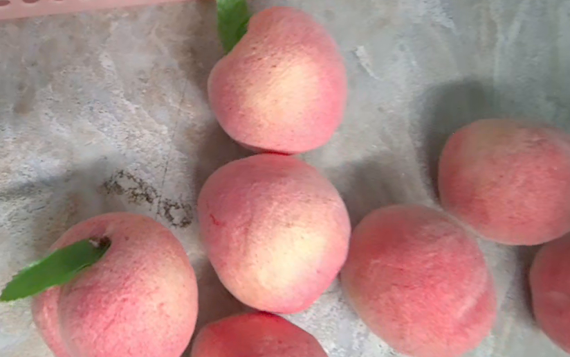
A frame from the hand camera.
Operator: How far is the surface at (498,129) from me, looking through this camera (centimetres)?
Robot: 31.8 cm
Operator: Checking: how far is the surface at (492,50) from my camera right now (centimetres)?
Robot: 38.3 cm
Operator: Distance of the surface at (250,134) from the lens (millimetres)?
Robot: 244 mm
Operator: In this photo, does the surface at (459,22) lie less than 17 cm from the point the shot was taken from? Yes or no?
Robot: No
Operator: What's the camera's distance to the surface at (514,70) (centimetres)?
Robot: 39.2 cm
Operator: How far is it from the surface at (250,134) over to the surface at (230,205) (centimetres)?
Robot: 3.8 cm
